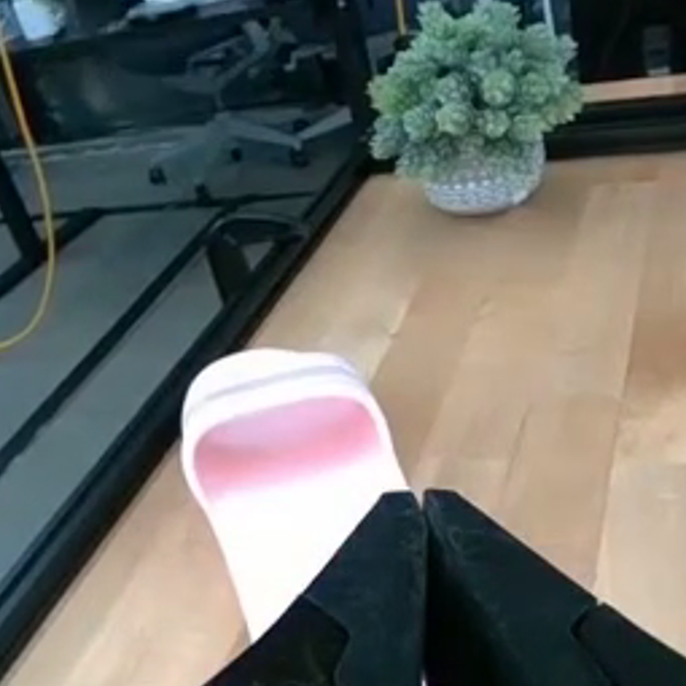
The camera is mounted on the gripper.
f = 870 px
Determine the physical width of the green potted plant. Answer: 11 cm.
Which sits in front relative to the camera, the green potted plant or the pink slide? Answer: The pink slide.
